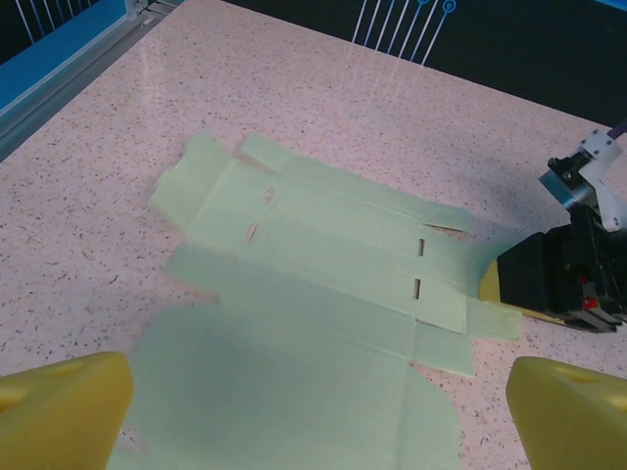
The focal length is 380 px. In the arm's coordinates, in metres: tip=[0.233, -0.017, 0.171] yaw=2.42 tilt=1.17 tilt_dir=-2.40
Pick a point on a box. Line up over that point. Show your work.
Box: pixel (323, 264)
Going straight down, the gripper lands at: (249, 468)
Gap right in the image: about 0.043 m
Gap up in the image: about 0.147 m
Image right, in the arm's axes = (cos(yaw), sin(yaw)) = (cos(2.42), sin(2.42)) = (-0.751, 0.661)
Image up, in the arm's axes = (-sin(yaw), cos(yaw)) = (-0.661, -0.751)
Move = gap right * image right + gap up * image up = 0.043 * (-0.751, 0.661) + 0.147 * (-0.661, -0.751) = (-0.129, -0.082) m
New position = tip + move = (0.233, -0.017) + (-0.129, -0.082) = (0.104, -0.099) m
Distance to move = sqrt((-0.129)^2 + (-0.082)^2) = 0.153 m
Lined up before the move (within 0.02 m)? 0.153 >= 0.02, so no
